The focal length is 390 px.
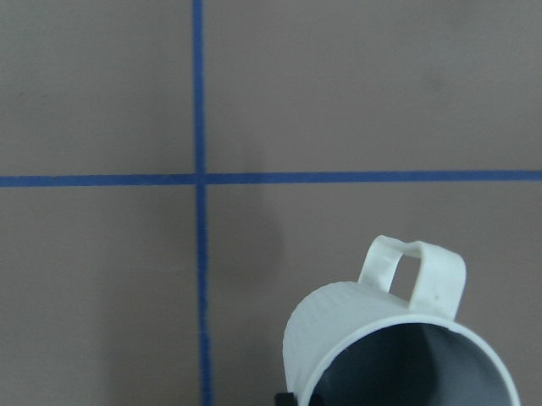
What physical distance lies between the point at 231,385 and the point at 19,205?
0.25 metres

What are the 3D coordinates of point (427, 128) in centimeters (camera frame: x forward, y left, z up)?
(36.3, -14.3, 7.0)

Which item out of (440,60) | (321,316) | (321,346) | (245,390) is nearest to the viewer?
(321,346)

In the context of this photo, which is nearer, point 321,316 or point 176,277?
point 321,316

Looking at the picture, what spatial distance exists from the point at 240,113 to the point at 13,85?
8.38 inches

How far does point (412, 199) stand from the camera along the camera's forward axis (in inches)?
14.10

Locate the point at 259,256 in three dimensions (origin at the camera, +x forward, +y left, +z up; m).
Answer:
(0.354, 0.011, -0.046)

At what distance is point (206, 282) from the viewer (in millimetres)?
352

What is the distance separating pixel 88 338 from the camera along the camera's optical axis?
34.7 cm

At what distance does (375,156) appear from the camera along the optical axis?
1.184 feet

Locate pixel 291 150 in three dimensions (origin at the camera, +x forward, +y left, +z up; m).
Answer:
(0.361, -0.019, 0.050)

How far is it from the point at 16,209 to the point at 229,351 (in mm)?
231

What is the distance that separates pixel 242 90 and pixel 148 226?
15.1cm

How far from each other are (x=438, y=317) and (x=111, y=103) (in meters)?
0.33

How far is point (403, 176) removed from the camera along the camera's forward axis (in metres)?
0.36

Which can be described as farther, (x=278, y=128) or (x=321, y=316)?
(x=278, y=128)

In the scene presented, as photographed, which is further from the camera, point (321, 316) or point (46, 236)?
point (46, 236)

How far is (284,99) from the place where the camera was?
1.194 ft

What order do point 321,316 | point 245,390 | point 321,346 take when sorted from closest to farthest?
point 321,346, point 321,316, point 245,390

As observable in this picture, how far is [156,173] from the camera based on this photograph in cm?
35.8

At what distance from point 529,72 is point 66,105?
0.43 metres

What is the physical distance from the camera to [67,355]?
1.132 ft

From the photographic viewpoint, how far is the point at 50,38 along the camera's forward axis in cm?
36.7
